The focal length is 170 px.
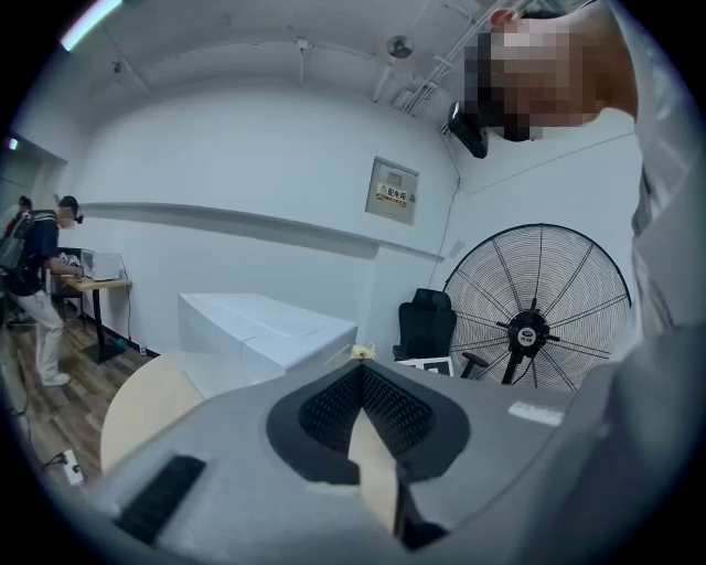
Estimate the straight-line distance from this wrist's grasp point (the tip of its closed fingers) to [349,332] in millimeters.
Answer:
307

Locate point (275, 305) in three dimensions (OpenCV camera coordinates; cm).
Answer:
(-26.2, 8.1, 49.5)

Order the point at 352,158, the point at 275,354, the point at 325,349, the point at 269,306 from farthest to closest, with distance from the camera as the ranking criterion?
the point at 352,158 → the point at 269,306 → the point at 325,349 → the point at 275,354

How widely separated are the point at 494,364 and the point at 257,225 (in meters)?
2.04

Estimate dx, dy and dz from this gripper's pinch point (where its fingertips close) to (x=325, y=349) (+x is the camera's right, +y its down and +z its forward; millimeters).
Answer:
(-67, 76, 182)

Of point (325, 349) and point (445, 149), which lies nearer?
point (325, 349)

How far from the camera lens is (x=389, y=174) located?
1.33 metres

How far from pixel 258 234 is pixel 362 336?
1190 millimetres

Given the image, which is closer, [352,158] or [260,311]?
[260,311]

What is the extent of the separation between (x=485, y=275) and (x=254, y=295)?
1.45 meters

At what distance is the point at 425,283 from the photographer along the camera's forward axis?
4.739ft

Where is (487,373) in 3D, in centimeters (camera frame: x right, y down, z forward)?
(91.1, 66.2, 90.5)

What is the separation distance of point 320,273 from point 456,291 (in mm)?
1168

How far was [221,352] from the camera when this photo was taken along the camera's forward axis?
0.24 meters

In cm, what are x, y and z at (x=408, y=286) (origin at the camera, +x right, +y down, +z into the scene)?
(44.4, 5.7, 140.8)

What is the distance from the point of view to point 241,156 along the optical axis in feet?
3.25

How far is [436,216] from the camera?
1423 mm

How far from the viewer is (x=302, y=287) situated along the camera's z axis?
4.270 feet

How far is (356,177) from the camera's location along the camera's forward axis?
1.23 meters

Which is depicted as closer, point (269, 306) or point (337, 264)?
point (269, 306)

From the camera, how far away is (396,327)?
1396 mm

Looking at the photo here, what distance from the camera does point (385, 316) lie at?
1.37m

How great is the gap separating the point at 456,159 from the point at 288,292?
2197mm

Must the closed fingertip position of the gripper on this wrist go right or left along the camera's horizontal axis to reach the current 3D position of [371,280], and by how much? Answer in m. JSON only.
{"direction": "right", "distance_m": 0.106}

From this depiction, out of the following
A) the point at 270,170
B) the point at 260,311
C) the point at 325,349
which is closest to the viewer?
the point at 325,349

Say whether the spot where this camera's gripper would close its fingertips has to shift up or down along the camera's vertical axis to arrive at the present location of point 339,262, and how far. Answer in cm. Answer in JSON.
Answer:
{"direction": "up", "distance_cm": 20.0}

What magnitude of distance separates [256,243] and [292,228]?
317 millimetres
